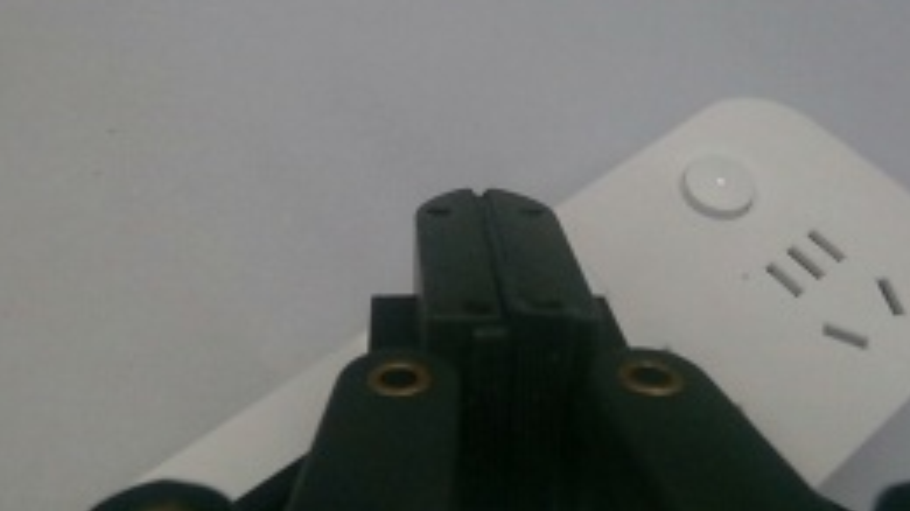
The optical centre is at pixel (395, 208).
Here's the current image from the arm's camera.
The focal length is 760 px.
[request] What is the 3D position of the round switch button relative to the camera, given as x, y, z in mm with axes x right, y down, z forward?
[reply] (65, -6, 154)
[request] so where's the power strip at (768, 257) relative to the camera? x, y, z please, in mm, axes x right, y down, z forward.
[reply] (72, 9, 146)
